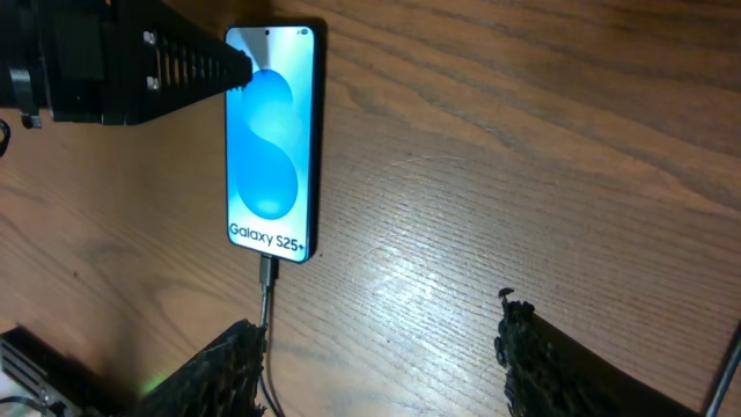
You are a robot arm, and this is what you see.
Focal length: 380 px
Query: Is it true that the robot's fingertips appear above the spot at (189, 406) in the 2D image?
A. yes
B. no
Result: A
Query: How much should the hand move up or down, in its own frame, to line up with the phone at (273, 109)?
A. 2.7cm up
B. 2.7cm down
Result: A
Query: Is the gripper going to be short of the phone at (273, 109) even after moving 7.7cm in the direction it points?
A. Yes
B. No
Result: A
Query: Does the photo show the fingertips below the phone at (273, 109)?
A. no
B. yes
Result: B
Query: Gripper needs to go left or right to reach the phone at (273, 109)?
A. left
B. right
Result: A
